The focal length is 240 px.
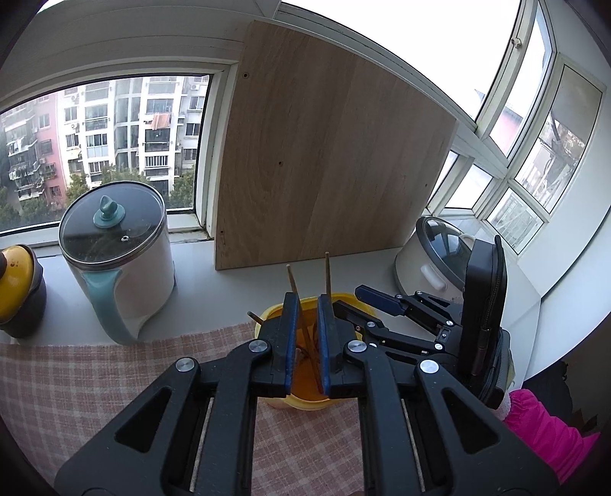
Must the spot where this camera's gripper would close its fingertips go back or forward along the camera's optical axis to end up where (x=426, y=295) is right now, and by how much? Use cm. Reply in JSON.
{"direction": "forward", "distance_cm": 9.6}

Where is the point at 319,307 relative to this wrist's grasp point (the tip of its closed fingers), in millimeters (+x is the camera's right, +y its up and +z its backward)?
(6, 3, 21)

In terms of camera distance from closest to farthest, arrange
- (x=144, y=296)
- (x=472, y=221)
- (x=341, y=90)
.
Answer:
(x=144, y=296) → (x=341, y=90) → (x=472, y=221)

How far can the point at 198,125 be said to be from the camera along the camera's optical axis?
34.5 centimetres

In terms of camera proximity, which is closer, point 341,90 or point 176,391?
point 176,391

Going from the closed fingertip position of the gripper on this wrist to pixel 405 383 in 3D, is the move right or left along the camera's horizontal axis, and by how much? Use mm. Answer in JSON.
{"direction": "right", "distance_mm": 34}

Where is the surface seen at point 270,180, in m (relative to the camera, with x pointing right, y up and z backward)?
(-0.056, 0.094, -0.355)

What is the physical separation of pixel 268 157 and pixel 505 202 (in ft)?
5.43

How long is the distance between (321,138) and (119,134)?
1.162ft

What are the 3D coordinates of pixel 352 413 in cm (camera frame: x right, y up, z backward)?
(7.1, -26.6, -28.6)

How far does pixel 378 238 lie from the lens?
59.1cm

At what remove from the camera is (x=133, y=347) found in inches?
9.79

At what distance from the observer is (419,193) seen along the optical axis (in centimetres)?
56.0

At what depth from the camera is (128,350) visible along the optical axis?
0.789 ft

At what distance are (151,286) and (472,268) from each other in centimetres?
34.3

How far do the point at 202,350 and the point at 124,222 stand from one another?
210mm

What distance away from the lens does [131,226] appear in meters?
0.23

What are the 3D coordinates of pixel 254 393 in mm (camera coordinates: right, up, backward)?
(-18, -51, -66)

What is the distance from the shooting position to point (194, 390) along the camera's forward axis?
59mm

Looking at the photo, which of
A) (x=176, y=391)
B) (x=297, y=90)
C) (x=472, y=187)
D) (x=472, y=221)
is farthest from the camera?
(x=472, y=221)

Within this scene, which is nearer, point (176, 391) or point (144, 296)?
point (176, 391)

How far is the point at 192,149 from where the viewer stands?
1.230 ft

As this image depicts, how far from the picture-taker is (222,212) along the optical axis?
348mm

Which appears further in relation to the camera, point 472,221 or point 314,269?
point 472,221

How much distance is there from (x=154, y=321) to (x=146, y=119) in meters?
0.33

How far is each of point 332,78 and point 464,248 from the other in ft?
1.47

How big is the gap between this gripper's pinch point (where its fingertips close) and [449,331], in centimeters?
13.3
